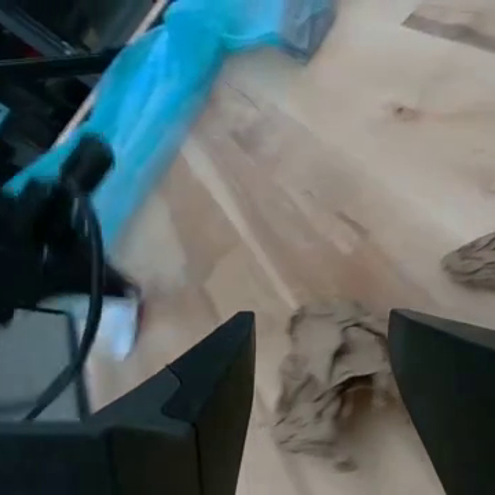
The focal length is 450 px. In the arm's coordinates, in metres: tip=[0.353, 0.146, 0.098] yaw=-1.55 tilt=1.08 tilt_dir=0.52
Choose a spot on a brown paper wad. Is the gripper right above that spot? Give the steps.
Brown paper wad: at (327, 378)
Where the gripper would land: (484, 395)
Gap right in the picture ≈ -0.053 m
Gap up in the picture ≈ 0.009 m
Picture right, in the arm's axes = (cos(yaw), sin(yaw)) = (cos(-1.55), sin(-1.55)) = (0.021, -1.000)
Picture up, in the arm's axes = (-sin(yaw), cos(yaw)) = (1.000, 0.021)
Move = gap right × picture right + gap up × picture up = -0.053 × (0.021, -1.000) + 0.009 × (1.000, 0.021) = (0.008, 0.053) m
Goal = tip + move = (0.353, 0.146) + (0.008, 0.053) = (0.361, 0.199) m
Distance to move = √(0.008² + 0.053²) = 0.054 m
Lined up (within 0.02 m)? 0.054 ≥ 0.02, so no
